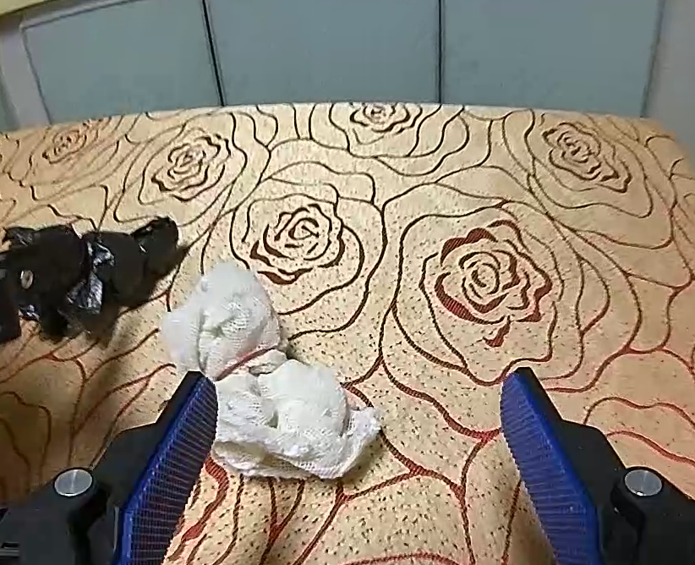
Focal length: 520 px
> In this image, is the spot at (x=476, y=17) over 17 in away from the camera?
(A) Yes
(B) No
A
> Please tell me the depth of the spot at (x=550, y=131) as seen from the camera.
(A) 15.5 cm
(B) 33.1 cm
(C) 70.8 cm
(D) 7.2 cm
B
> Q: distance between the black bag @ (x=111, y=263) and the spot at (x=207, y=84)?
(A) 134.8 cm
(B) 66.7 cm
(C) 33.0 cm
B
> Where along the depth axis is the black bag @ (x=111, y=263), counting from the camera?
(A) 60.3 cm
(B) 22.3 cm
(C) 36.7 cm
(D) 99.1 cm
B
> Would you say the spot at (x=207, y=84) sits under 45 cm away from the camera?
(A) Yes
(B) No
B
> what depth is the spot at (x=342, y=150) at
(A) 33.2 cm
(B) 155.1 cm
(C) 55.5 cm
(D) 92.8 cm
A
